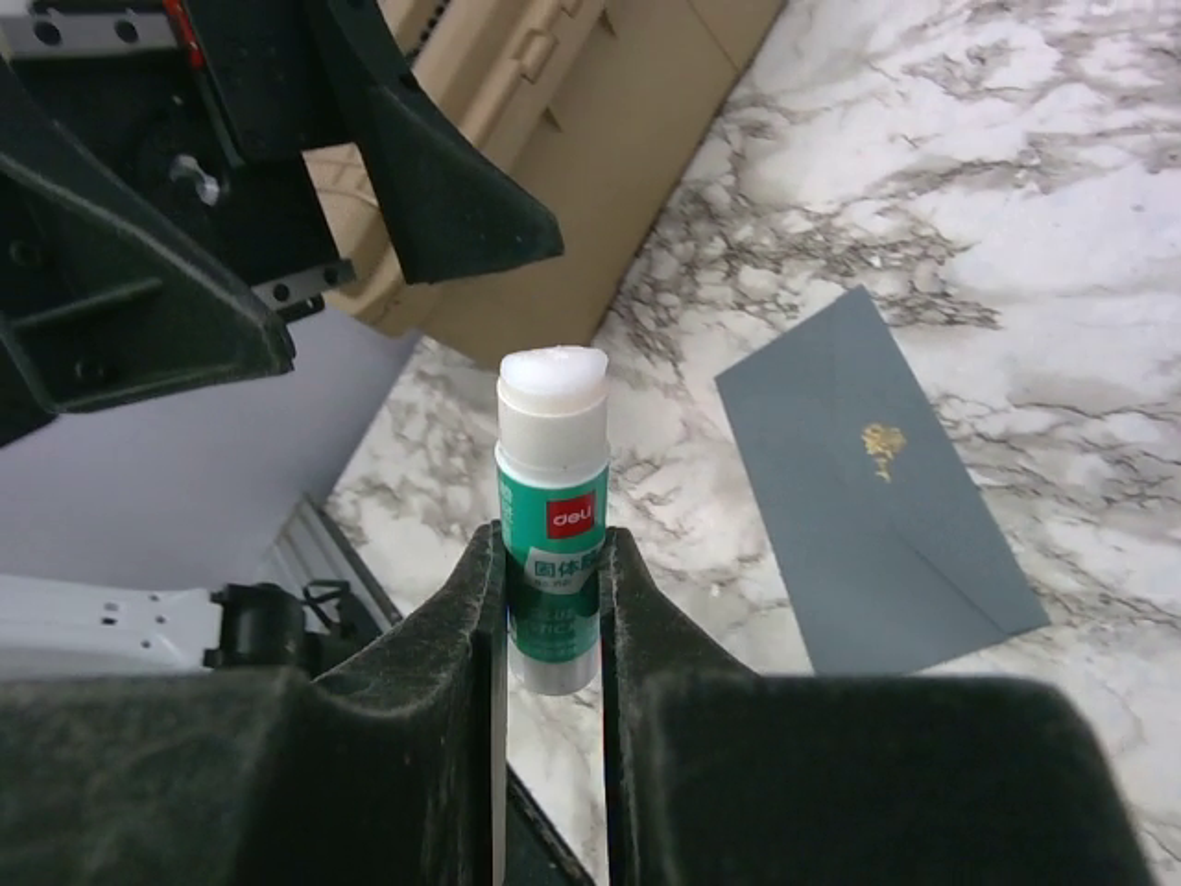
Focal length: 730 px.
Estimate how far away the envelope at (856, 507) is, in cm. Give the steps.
Physical size: about 10.7 cm
Edges: (776, 552), (954, 454)
Size in the image = sqrt((954 - 776)^2 + (552 - 454)^2) = 203 px
Depth = focal length * physical size / size in the image = 730 * 10.7 / 203 = 38.5 cm
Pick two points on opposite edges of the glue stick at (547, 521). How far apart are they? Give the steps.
Physical size: about 1.7 cm
Edges: (502, 521), (604, 521)
Size in the image = 604 - 502 = 102 px
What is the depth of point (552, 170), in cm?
50.4
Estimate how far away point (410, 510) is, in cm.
67.7
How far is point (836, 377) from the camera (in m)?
0.43
